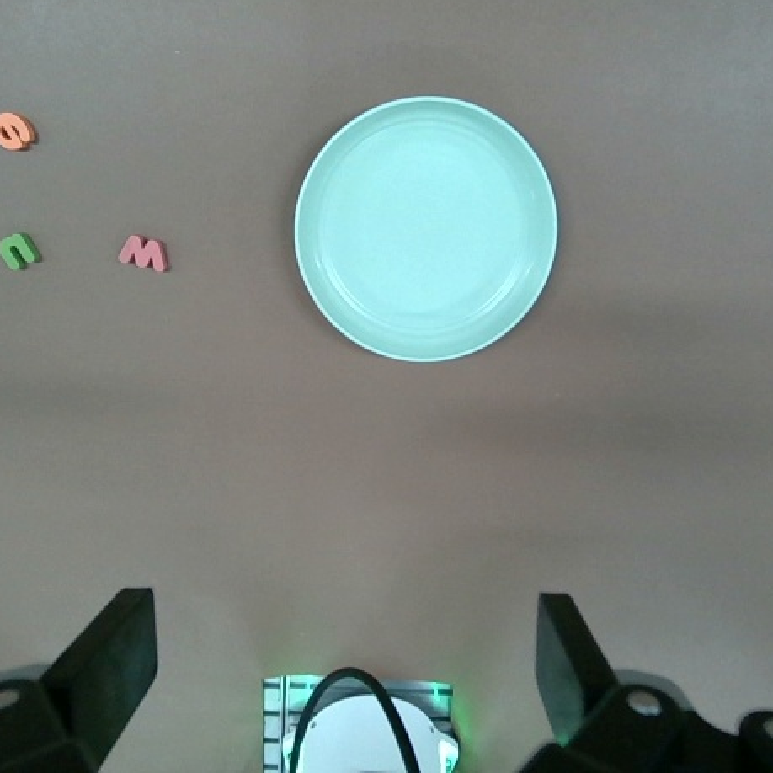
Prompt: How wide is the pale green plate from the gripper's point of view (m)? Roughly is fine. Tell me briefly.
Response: About 0.20 m across.

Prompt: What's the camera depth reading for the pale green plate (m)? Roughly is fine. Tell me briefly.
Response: I'd say 0.51 m.

